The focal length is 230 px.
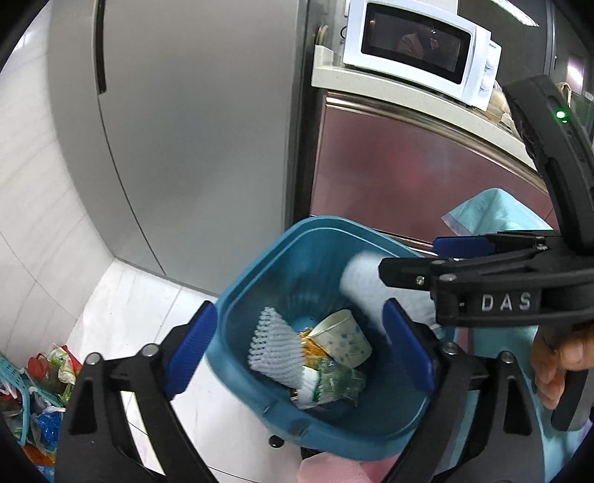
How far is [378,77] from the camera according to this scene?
17.74 inches

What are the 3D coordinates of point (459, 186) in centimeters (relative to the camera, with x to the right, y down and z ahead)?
(37.1, -12.4, 42.5)

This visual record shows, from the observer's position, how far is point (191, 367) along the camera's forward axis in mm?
77

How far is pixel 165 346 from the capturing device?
7.1 cm

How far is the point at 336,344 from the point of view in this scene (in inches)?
11.77

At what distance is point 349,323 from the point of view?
0.982ft

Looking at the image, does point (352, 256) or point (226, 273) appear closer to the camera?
point (352, 256)

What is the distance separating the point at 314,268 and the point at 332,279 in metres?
0.03

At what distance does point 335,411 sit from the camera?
0.26m

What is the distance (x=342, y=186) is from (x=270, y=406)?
0.48m

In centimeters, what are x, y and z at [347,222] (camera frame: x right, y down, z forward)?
(5.3, -1.9, 24.4)

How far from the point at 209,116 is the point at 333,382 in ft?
1.59

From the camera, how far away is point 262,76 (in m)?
0.30

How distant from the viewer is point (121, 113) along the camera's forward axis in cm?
35.9

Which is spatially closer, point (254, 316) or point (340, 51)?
point (254, 316)

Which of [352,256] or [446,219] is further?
[446,219]

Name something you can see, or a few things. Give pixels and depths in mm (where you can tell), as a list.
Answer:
- blue trash bin (260, 267): 202 mm
- microwave (419, 48)
- older white foam net (274, 347)
- green snack wrapper (339, 381): 274 mm
- grey fridge (185, 122): 371 mm
- paper cup (343, 340): 297 mm

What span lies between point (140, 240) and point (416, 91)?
95.5 centimetres
